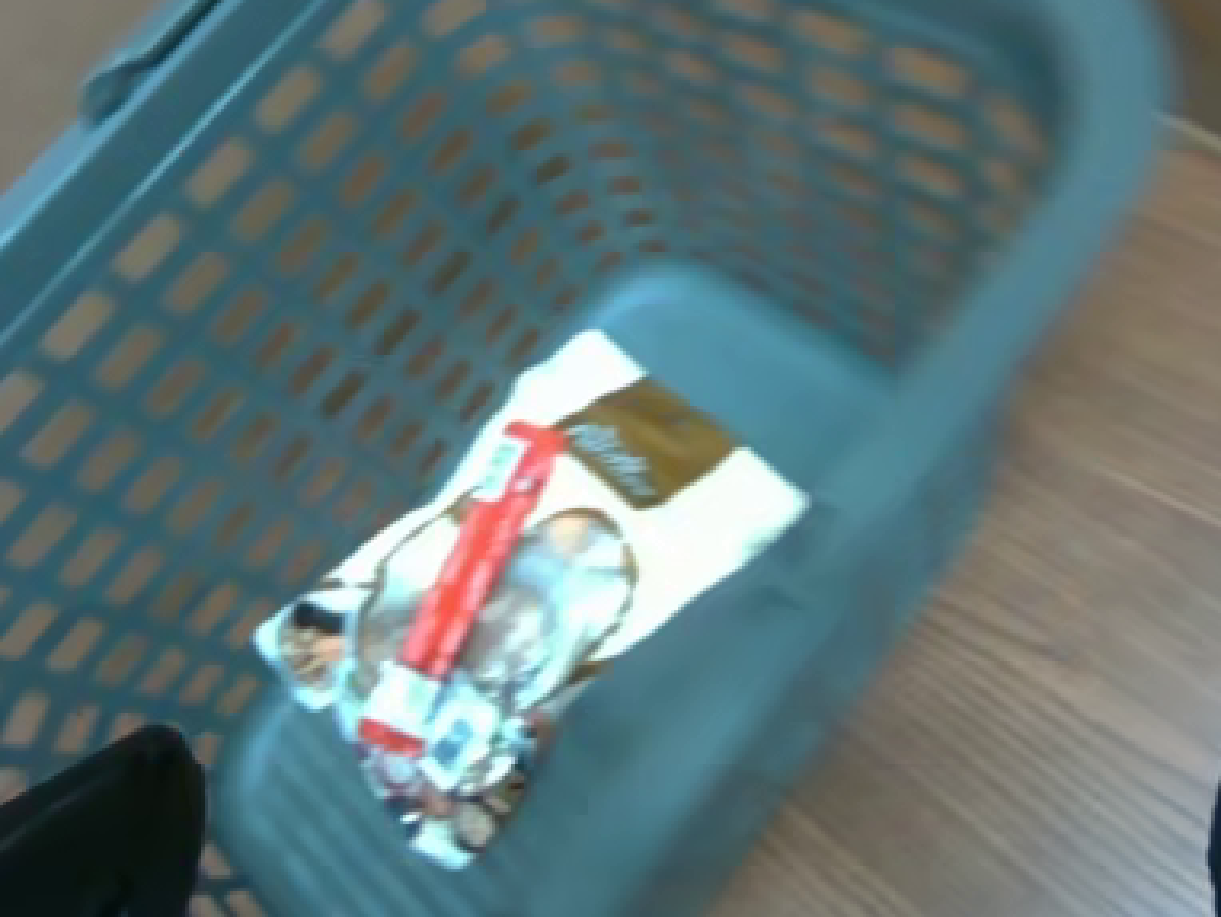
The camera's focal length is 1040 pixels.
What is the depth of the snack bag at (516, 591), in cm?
46.4
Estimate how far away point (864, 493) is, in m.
0.204
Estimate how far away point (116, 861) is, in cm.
8.4
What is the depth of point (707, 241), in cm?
49.6
